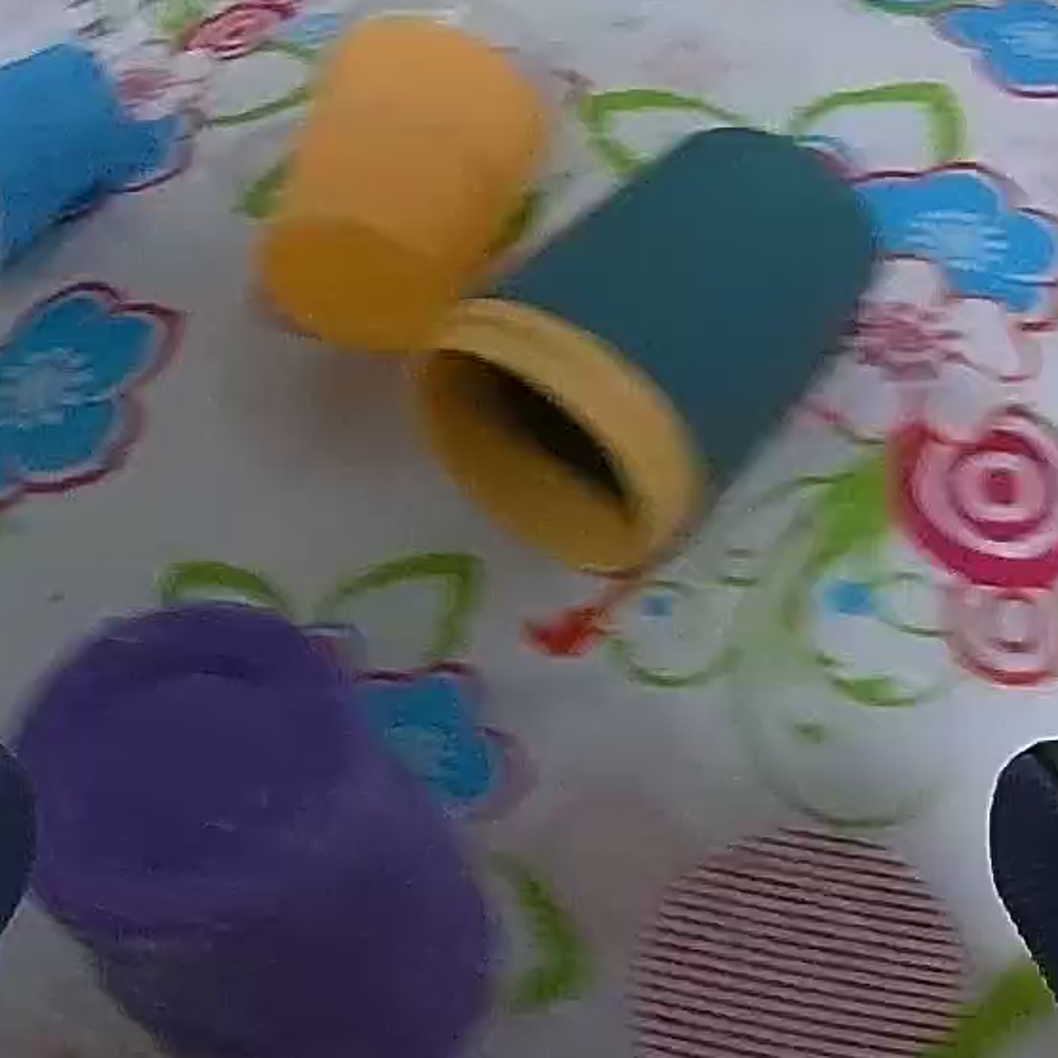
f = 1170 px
Prompt: Need to know how long the orange cup at (419,149) is before moving on. Answer in centimetres.
Response: 9.1 cm

Prompt: What would you say the width of the orange cup at (419,149) is? Answer in centimetres.
Response: 6.1 cm

Prompt: Is it the orange cup at (419,149) or the purple cup at (271,897) that's farther from the camera?
Response: the orange cup

